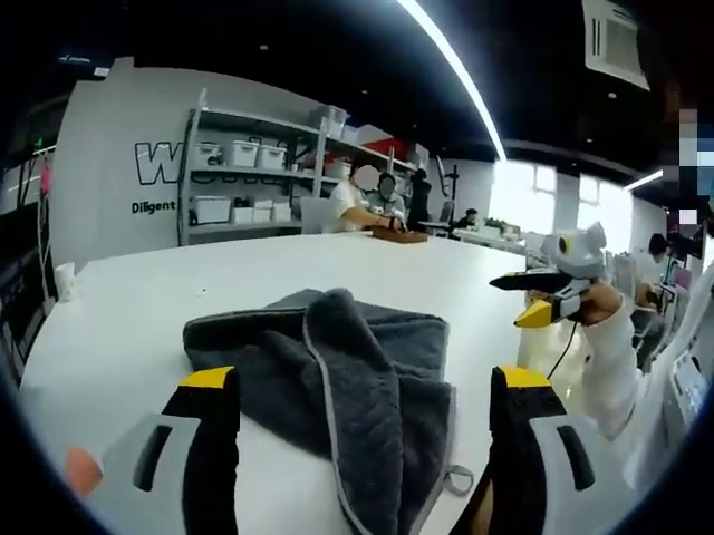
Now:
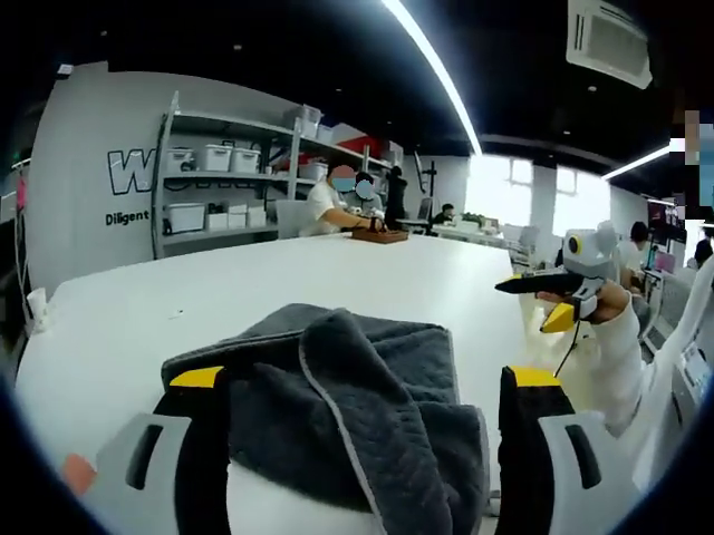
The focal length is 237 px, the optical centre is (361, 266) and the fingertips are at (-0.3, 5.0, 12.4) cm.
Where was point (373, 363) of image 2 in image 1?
[363, 337]
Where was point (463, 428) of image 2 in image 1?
[434, 400]
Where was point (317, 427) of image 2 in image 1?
[306, 381]
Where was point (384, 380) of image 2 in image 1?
[371, 351]
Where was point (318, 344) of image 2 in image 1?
[318, 316]
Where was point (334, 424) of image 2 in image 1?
[320, 379]
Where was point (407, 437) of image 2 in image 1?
[381, 397]
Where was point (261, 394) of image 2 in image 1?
[267, 355]
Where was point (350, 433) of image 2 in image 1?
[332, 387]
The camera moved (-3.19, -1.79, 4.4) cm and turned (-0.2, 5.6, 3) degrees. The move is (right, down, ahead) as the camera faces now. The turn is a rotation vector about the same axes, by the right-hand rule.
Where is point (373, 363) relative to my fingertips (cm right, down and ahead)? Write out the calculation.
Same point in image 1: (363, 337)
Lens distortion: small
Without the rotation = (363, 337) rotated by (0.2, -5.6, -3) degrees = (344, 337)
Disparity in x = 344 - 373 = -29 px
Pixels from centre = 344 - 361 = -17 px
Depth = (focal length × move right - pixels from centre × move ahead) / disparity = (237 × (-3.19) - (-17) × 4.4) / (-29) = (-756.03 - (-74.8)) / (-29) = -681.23 / (-29) = 23.5 cm
Right of the camera ≈ 1.3 cm
Down from the camera ≈ 10.3 cm
Offset = (right, down, depth) - fingertips = (1.3, 10.3, 23.5) - (-0.3, 5.0, 12.4) = (1.6, 5.3, 11.1) cm
Between the fingers? no
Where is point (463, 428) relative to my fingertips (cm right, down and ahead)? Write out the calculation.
Same point in image 1: (434, 400)
Lens distortion: too large to triangulate
Depth ≈ 15.8 cm
Right of the camera ≈ 9.1 cm
Down from the camera ≈ 14.3 cm
Offset = (right, down, depth) - fingertips = (9.1, 14.3, 15.8) - (-0.3, 5.0, 12.4) = (9.4, 9.3, 3.4) cm
Between the fingers? no
